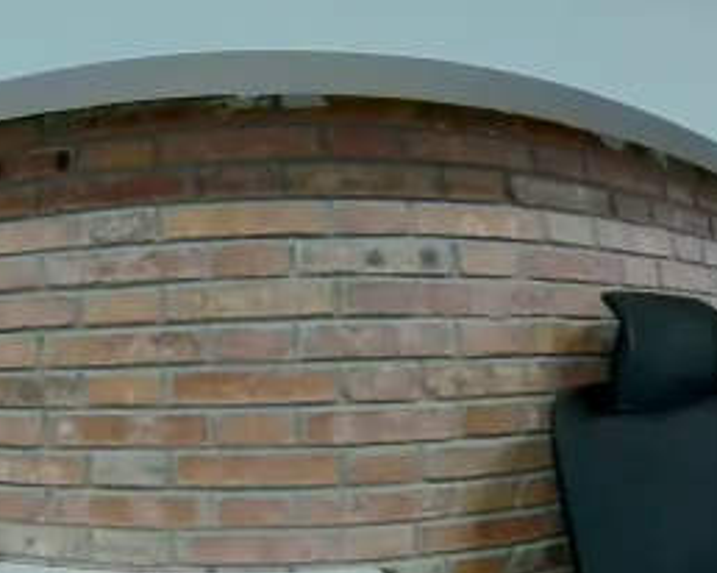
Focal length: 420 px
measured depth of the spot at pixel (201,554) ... 47cm
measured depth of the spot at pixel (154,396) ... 48cm
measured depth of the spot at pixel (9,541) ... 37cm
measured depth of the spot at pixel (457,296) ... 64cm
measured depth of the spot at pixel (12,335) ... 42cm
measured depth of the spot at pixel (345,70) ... 53cm
